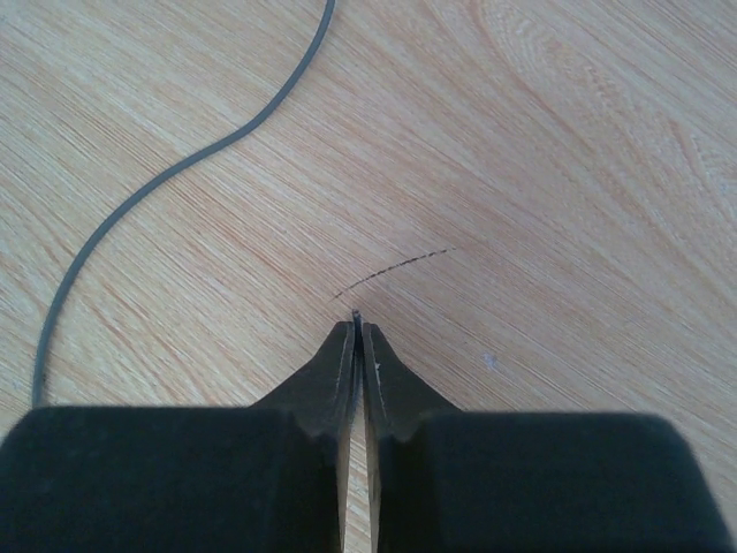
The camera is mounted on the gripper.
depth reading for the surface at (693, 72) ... 159 millimeters
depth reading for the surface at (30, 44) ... 149 millimeters
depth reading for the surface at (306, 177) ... 153 millimeters
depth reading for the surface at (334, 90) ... 153 millimeters
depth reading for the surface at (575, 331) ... 156 millimeters
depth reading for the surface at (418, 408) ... 79 millimeters
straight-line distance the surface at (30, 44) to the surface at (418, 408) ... 173 millimeters
